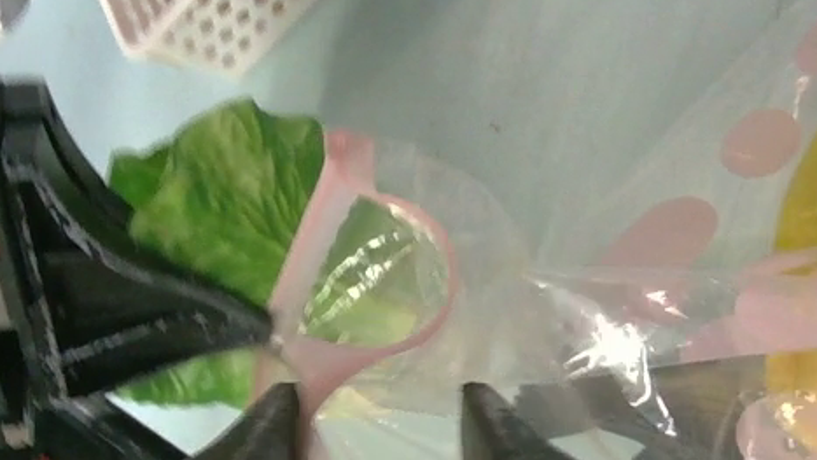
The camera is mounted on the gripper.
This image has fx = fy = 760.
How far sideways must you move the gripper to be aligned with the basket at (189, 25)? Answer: Estimate: 10 cm left.
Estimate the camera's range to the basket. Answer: About 40 cm from the camera.
